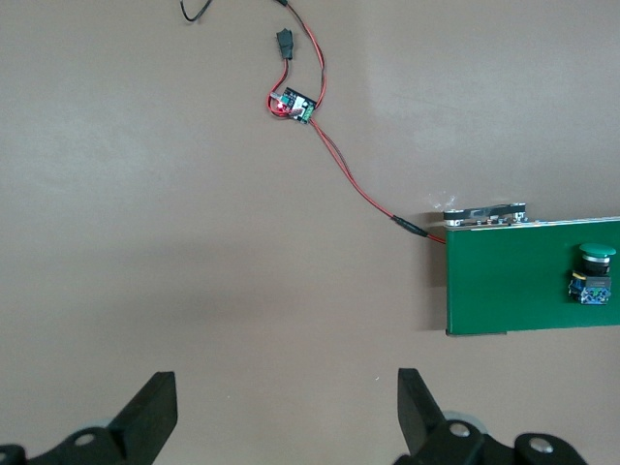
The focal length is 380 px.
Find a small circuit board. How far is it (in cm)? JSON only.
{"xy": [297, 104], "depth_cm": 53.6}
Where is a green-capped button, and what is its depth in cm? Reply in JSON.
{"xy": [599, 251], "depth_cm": 48.8}
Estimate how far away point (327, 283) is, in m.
0.589
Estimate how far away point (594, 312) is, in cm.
51.2
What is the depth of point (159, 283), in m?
0.596
